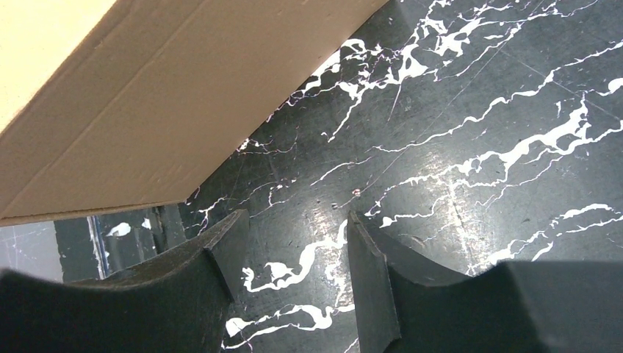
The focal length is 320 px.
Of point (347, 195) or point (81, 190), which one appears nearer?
point (81, 190)

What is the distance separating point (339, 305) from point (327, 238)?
0.169 feet

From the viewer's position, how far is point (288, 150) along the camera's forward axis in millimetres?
275

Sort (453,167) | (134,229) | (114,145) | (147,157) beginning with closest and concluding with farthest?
(114,145), (147,157), (453,167), (134,229)

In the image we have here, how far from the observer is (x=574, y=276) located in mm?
33

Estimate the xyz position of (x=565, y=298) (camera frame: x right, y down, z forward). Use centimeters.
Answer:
(2.5, 1.2, 3.1)

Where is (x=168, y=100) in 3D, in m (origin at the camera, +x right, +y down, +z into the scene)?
(-0.075, -0.041, 0.166)

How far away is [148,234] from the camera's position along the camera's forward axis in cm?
31.2

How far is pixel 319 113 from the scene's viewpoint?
27.1 cm

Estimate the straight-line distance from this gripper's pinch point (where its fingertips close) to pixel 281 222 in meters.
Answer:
0.121

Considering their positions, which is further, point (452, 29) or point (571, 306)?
point (452, 29)

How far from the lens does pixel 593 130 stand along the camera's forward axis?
0.211 meters

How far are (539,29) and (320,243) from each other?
0.227 m

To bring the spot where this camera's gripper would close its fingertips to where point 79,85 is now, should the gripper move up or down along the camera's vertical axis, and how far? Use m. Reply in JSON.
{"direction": "up", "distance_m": 0.054}

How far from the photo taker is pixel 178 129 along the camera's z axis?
19.4cm

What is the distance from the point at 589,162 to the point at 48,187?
31.6cm

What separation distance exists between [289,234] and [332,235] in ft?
0.121

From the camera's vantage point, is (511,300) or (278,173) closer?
(511,300)

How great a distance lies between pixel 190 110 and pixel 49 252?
11.37 inches

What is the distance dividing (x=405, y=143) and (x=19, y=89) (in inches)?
8.73

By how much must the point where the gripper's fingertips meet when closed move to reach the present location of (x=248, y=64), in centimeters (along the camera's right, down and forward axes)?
(-3.1, -8.8, 4.3)

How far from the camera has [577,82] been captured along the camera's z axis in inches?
8.56

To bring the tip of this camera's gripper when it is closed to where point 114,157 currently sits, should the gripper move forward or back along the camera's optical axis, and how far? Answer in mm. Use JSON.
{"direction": "forward", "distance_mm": 21}

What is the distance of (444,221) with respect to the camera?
231mm

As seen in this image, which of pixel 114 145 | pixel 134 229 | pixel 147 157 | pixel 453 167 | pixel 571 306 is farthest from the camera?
pixel 134 229

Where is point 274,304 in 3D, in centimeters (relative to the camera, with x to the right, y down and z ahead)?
(-3.1, 10.2, 26.1)

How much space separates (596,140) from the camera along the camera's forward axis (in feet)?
0.688
